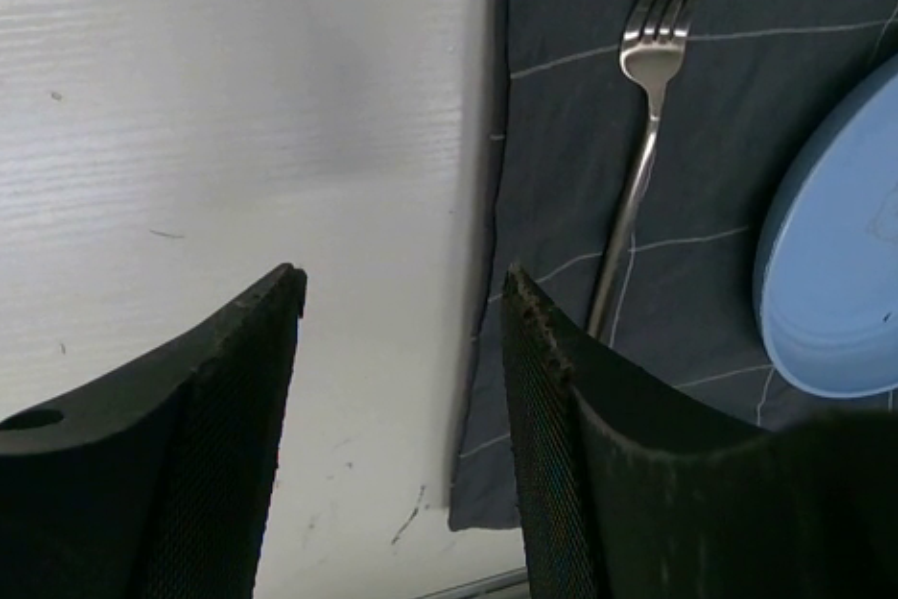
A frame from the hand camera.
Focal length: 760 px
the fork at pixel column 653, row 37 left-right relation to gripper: Right.
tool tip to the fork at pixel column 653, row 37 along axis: 12.7 centimeters.
